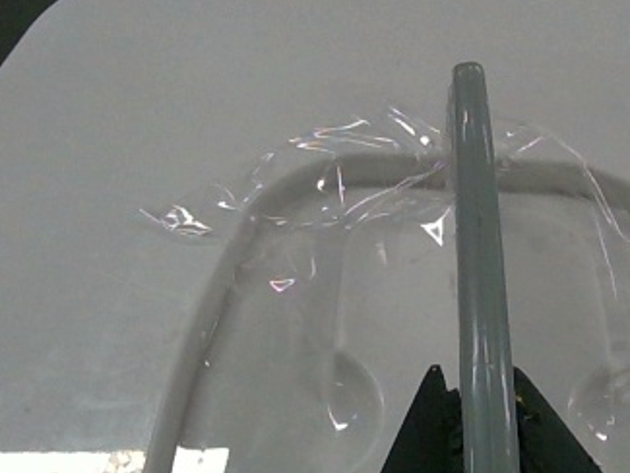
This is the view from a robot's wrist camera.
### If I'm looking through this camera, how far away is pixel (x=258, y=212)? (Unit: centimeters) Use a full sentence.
The distance between the lens and pixel (x=258, y=212) is 16.1 centimeters.

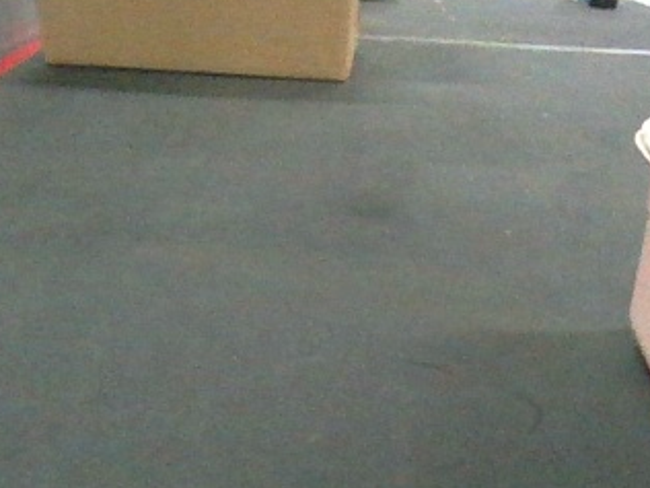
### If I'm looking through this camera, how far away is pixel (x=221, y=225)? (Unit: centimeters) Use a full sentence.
The distance between the lens and pixel (x=221, y=225) is 74.4 centimeters.

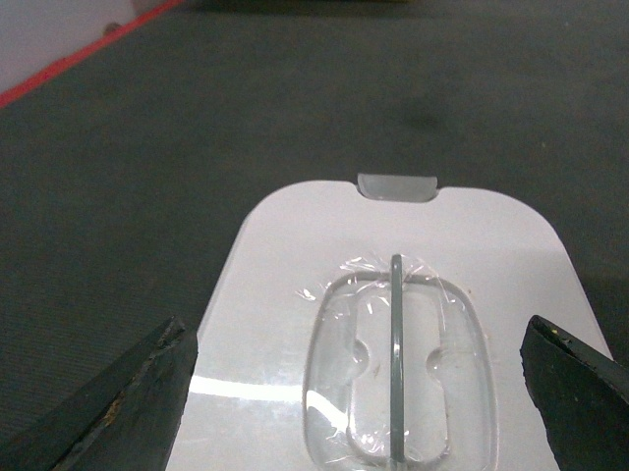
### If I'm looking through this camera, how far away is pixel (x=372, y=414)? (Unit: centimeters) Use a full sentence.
The distance between the lens and pixel (x=372, y=414) is 17.1 centimeters.

